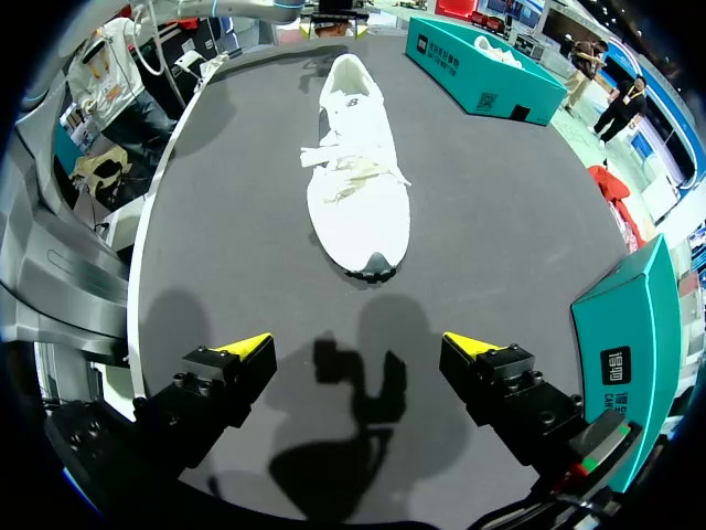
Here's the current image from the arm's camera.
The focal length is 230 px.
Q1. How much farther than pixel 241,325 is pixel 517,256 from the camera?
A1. 1.3 inches

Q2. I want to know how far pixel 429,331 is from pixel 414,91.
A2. 18.3 inches

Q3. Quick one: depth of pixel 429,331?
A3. 8.8 inches

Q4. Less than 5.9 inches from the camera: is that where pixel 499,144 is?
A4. no

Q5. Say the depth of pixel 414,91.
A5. 15.8 inches

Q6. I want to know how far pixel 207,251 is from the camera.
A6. 10.1 inches

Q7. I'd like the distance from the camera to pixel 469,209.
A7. 11.1 inches

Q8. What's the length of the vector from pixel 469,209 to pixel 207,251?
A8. 13.6 inches

